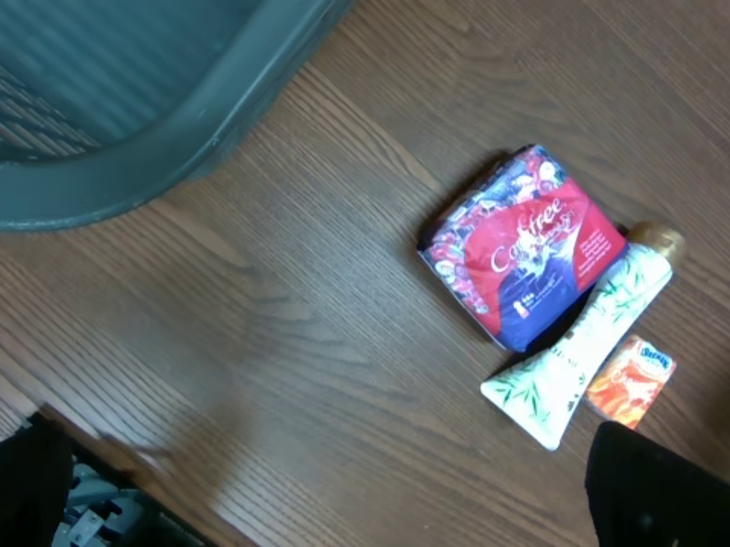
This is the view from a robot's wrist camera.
Looking at this photo, what's the depth of the surface at (63, 60)?
A: 14.7 inches
B: 30.5 inches
C: 7.0 inches
=> A: 14.7 inches
Between the surface at (417, 108) and the surface at (139, 126), how far is it?
A: 14.9 inches
B: 9.2 inches
=> B: 9.2 inches
Could you work out the distance between the surface at (63, 60) and the surface at (590, 120)?
A: 11.1 inches
B: 18.0 inches
C: 29.0 inches
D: 6.9 inches
=> B: 18.0 inches
Tell me how far into the scene the surface at (729, 462) sits, measured from the camera.
A: 4.4 inches
B: 20.1 inches
C: 9.4 inches
D: 2.1 inches
=> B: 20.1 inches
From the camera's point of view, which is nearer: the surface at (417, 108) or the surface at (706, 439)?
A: the surface at (417, 108)
B: the surface at (706, 439)
=> A: the surface at (417, 108)
Taking the surface at (139, 126) as the reference, how far behind it is the surface at (707, 186) in depth?
A: 4.3 inches
B: 8.1 inches
C: 2.3 inches
=> A: 4.3 inches
I'm wondering how far the surface at (729, 462) is from the surface at (706, 439).
A: 0.8 inches
B: 1.4 inches
=> B: 1.4 inches
